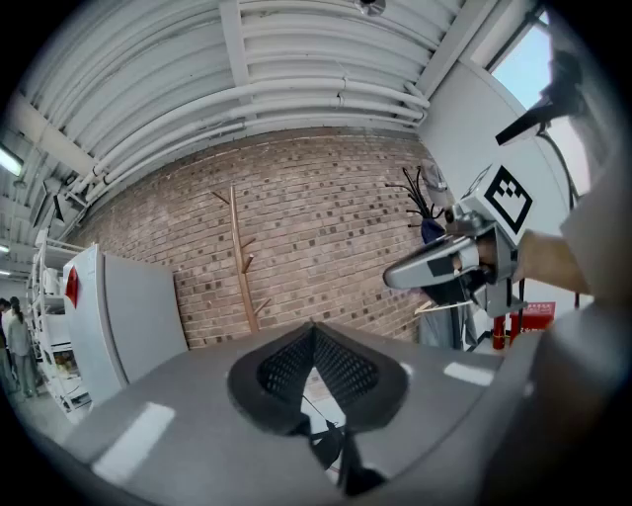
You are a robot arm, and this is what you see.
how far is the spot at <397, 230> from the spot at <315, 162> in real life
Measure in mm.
838 millimetres
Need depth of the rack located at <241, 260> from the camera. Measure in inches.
22.2 inches
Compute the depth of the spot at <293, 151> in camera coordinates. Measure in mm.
1073 millimetres
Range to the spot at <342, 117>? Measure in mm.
1109 millimetres
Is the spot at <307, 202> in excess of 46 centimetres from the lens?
yes
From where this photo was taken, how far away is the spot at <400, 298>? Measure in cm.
96.4 centimetres
